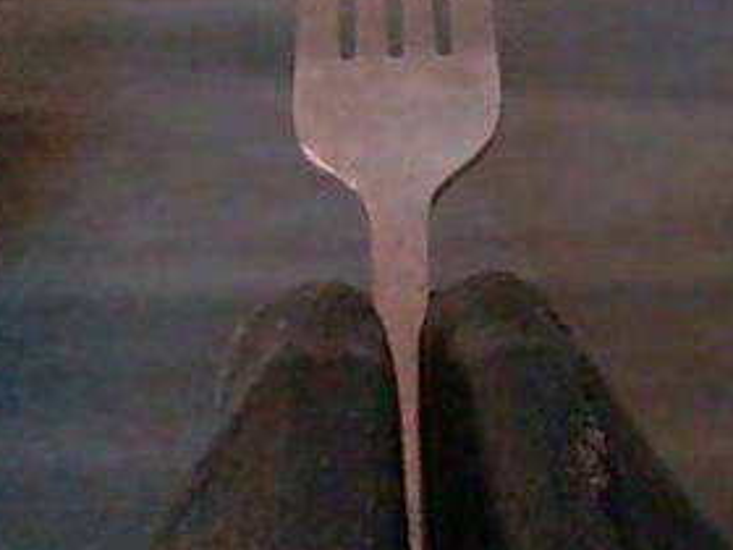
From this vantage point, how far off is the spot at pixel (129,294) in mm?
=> About 153 millimeters from the camera.
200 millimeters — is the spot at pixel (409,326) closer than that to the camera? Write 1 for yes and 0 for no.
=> 1
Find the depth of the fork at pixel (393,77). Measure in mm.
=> Close to 129 millimeters.
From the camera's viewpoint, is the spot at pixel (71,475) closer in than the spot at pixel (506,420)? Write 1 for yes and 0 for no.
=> 0
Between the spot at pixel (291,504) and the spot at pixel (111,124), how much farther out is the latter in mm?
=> Roughly 116 millimeters.
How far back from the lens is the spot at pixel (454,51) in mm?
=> Maybe 132 millimeters.
